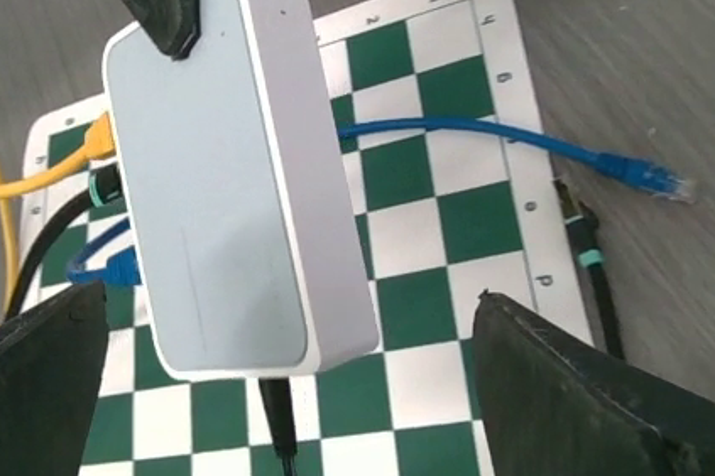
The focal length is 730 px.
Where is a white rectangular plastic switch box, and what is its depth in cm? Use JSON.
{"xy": [230, 157], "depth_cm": 18.3}
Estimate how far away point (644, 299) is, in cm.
31.5
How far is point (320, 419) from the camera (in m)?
0.357
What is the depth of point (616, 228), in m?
0.330
